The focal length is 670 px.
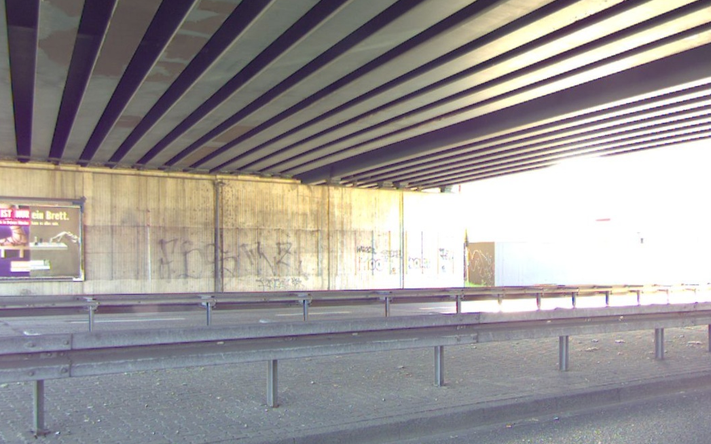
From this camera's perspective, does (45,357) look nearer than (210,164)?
Yes

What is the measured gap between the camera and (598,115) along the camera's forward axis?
66.1 ft

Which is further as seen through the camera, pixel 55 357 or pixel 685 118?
pixel 685 118

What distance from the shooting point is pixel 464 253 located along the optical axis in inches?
1549

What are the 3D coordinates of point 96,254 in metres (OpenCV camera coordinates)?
(-9.70, 1.14, 24.29)

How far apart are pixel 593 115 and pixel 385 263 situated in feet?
46.0

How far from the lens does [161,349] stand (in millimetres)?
4872

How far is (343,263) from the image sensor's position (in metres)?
30.9

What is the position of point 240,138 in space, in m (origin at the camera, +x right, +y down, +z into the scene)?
(-3.78, -2.61, 21.58)

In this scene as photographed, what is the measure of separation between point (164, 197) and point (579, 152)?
1603 cm

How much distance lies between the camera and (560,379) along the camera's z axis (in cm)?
727

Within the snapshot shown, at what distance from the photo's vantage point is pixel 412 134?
2512 centimetres

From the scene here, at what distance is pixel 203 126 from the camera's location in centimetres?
1948

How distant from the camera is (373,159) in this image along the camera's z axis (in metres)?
27.4

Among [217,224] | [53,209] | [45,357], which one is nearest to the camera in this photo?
[45,357]

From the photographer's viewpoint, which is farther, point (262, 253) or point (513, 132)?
point (262, 253)

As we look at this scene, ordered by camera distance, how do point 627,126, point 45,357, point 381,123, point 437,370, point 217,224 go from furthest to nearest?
point 217,224
point 627,126
point 381,123
point 437,370
point 45,357

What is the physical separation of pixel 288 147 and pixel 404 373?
17004mm

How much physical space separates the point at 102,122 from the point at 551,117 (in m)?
14.6

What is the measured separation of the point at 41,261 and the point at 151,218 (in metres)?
4.38

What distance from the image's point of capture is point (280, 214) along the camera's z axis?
29.0m

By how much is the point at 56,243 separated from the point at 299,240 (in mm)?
10360

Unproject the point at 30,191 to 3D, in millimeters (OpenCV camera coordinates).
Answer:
(-11634, -1054, 23079)
